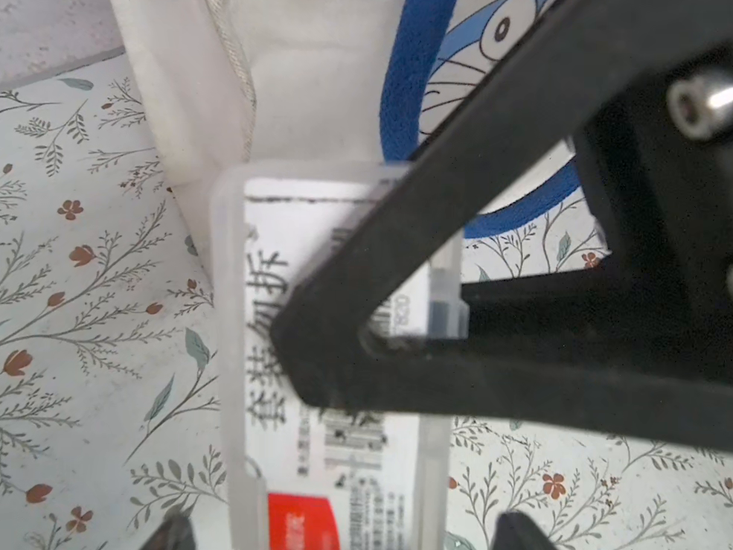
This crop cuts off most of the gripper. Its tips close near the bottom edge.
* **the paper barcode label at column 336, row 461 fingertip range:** 0.6 inches
